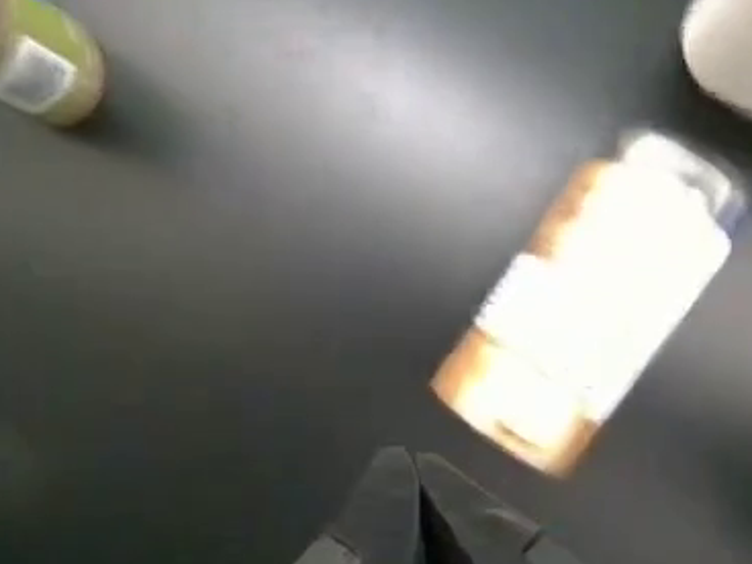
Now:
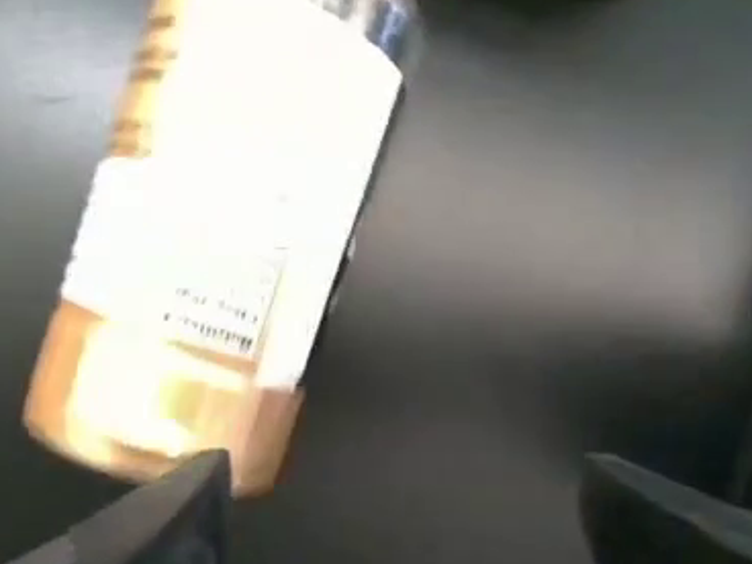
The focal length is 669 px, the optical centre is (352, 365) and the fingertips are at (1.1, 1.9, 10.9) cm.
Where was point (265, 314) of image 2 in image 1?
[601, 376]
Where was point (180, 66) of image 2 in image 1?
[589, 217]
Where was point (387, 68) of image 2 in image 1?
[724, 243]
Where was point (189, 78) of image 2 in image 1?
[594, 227]
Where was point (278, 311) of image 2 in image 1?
[606, 375]
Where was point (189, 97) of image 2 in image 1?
[591, 237]
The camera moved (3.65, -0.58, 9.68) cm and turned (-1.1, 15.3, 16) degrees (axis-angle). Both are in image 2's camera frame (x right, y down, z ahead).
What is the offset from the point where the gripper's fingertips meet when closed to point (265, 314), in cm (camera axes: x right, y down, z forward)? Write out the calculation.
Same point in image 1: (601, 376)
Lens distortion: small
Corrected for the turn = (601, 376) rotated by (1.1, -15.3, -16) degrees = (406, 322)
Parallax in x = 406 - 265 = 141 px
Pixels from centre = 406 - 352 = 54 px
Depth = (focal length * move right - pixels from centre * move ahead) / parallax = (669 * 3.65 - 54 * 9.68) / 141 = (2441.85 - 522.72) / 141 = 1919.13 / 141 = 13.6 cm
Right of the camera = (x - centre x) * depth / focal length = (265 - 352) * 13.6 / 669 = -1.8 cm
Down from the camera = (y - centre y) * depth / focal length = (314 - 365) * 13.6 / 669 = -1.0 cm
Offset = (right, down, depth) - fingertips = (-1.8, -1.0, 13.6) - (1.1, 1.9, 10.9) = (-2.9, -2.9, 2.7) cm
Between the fingers? no
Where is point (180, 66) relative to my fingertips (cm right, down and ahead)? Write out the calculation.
Same point in image 1: (589, 217)
Lens distortion: small
Corrected for the turn = (589, 217) rotated by (1.1, -15.3, -16) degrees = (355, 178)
Parallax in x = 355 - 180 = 175 px
Pixels from centre = 355 - 352 = 3 px
Depth = (focal length * move right - pixels from centre * move ahead) / parallax = (669 * 3.65 - 3 * 9.68) / 175 = (2441.85 - 29.04) / 175 = 2412.81 / 175 = 13.8 cm
Right of the camera = (x - centre x) * depth / focal length = (180 - 352) * 13.8 / 669 = -3.5 cm
Down from the camera = (y - centre y) * depth / focal length = (66 - 365) * 13.8 / 669 = -6.2 cm
Offset = (right, down, depth) - fingertips = (-3.5, -6.2, 13.8) - (1.1, 1.9, 10.9) = (-4.6, -8.1, 2.9) cm
Between the fingers? no
